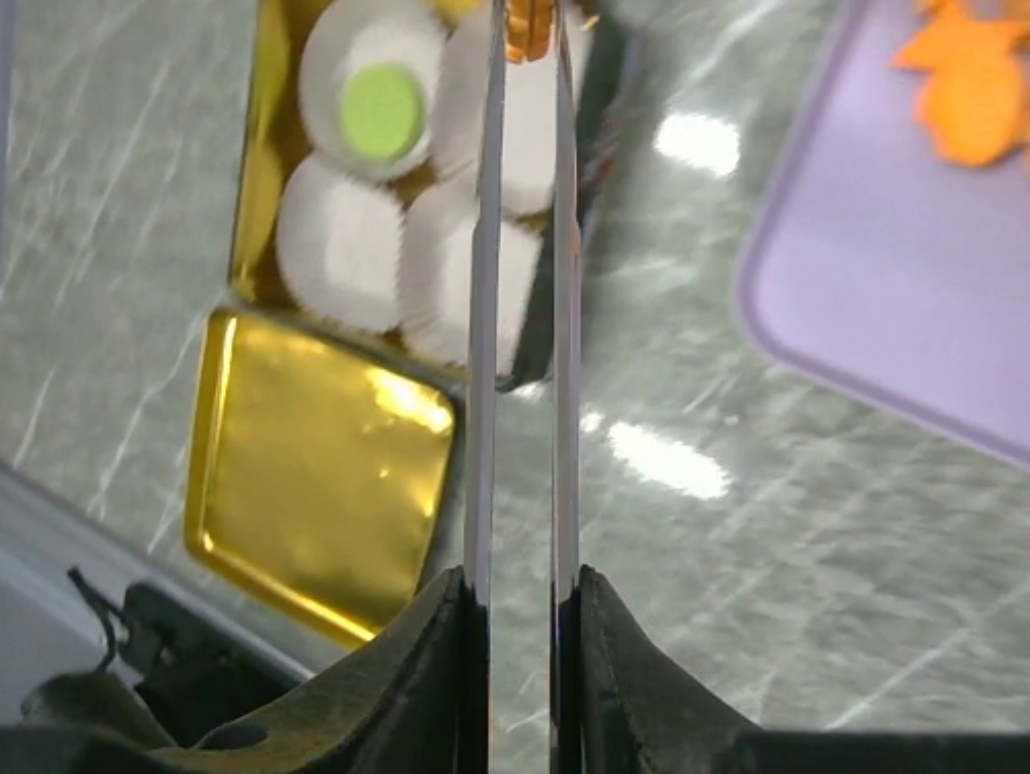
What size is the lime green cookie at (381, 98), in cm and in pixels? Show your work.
Real span: about 4.5 cm
Edge pixels: (381, 64), (381, 161)
Apparent span = 161 - 64 = 97 px
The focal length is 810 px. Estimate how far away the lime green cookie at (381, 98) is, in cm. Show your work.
Depth = focal length * real span / apparent span = 810 * 4.5 / 97 = 37.6 cm
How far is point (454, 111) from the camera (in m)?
0.379
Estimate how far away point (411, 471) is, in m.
0.456
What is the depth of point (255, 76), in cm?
38.5
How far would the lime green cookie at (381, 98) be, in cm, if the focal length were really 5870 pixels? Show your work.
Depth = focal length * real span / apparent span = 5870 * 4.5 / 97 = 272.3 cm
